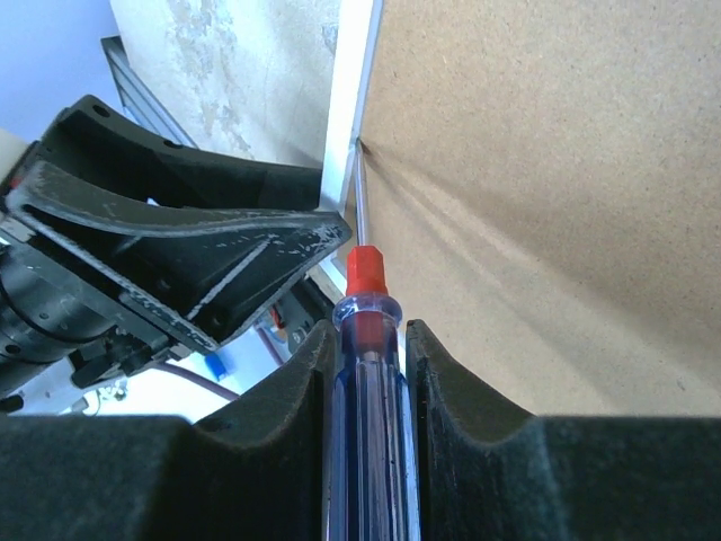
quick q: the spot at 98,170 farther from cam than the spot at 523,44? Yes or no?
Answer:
Yes.
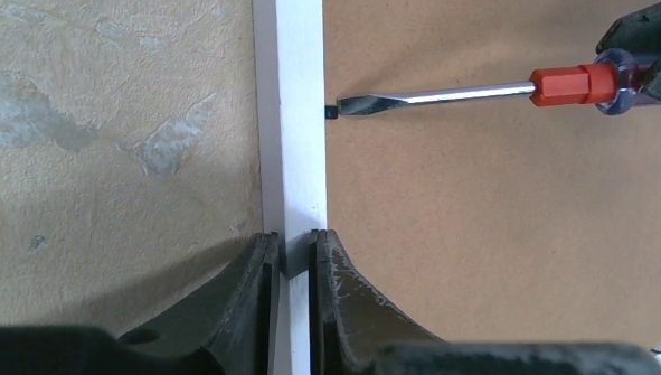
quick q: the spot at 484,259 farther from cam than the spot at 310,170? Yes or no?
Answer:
Yes.
